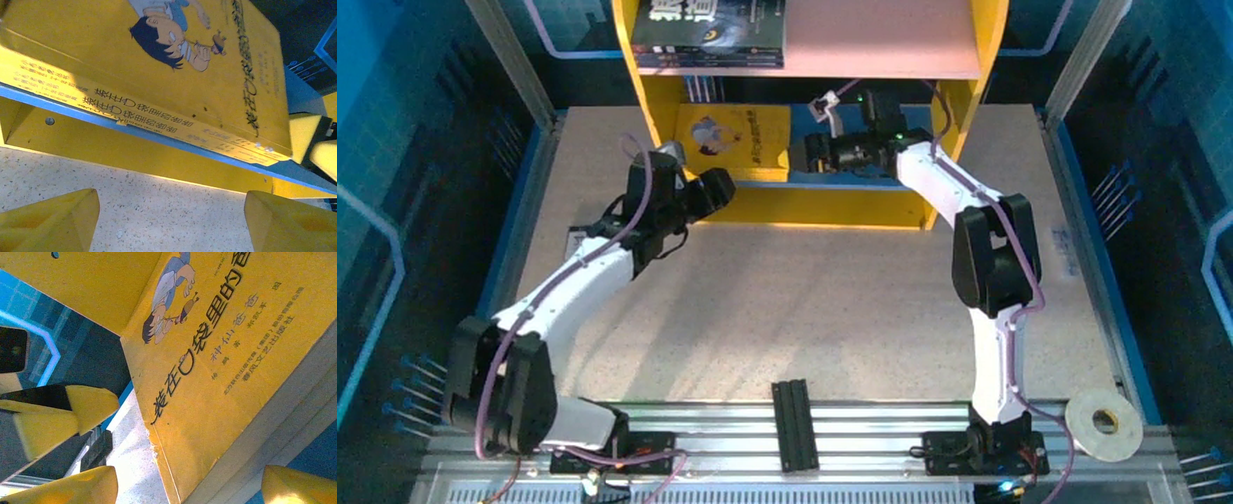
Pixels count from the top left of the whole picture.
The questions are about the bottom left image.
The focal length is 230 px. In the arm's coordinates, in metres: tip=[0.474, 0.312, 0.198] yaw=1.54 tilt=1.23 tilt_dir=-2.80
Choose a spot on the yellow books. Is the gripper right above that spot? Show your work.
Yellow books: at (231, 367)
Spot straight below the gripper: (189, 477)
Offset right in the picture ≈ 0.032 m
Offset up in the picture ≈ 0.035 m
Picture right, in the arm's axes = (cos(yaw), sin(yaw)) = (cos(1.54), sin(1.54)) = (0.031, 1.000)
Picture up, in the arm's axes = (-sin(yaw), cos(yaw)) = (-1.000, 0.031)
Move = offset right * picture right + offset up * picture up = 0.032 * (0.031, 1.000) + 0.035 * (-1.000, 0.031) = (-0.034, 0.033) m
New position = tip + move = (0.474, 0.312) + (-0.034, 0.033) = (0.440, 0.345) m
Distance to move = sqrt((-0.034)^2 + 0.033^2) = 0.047 m
Lined up (within 0.02 m)? 0.047 >= 0.02, so no
